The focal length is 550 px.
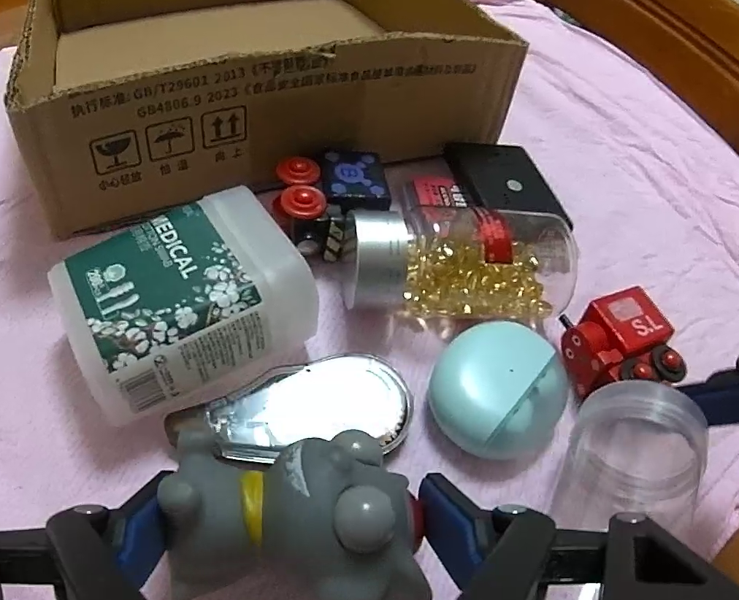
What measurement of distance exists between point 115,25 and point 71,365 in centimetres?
30.6

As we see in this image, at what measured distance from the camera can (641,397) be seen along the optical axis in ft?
0.514

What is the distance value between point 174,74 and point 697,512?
279 millimetres

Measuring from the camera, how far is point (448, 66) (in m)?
0.251

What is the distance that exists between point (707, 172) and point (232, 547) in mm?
429

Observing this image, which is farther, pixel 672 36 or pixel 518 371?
pixel 672 36

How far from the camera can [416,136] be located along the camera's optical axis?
28.0 centimetres

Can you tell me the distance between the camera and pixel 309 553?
0.386 feet

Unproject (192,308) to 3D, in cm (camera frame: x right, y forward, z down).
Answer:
(-5.5, 16.4, 0.2)

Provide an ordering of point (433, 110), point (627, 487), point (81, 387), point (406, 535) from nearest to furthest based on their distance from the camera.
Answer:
point (406, 535) < point (627, 487) < point (81, 387) < point (433, 110)

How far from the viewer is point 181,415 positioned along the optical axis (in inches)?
6.83

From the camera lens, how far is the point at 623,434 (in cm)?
15.7

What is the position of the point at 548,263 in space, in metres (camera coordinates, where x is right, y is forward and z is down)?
(0.072, 0.210, -0.016)

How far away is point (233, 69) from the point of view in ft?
0.664

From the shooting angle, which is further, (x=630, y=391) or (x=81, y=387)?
(x=81, y=387)

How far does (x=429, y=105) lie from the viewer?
0.265 metres

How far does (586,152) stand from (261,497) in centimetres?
31.7
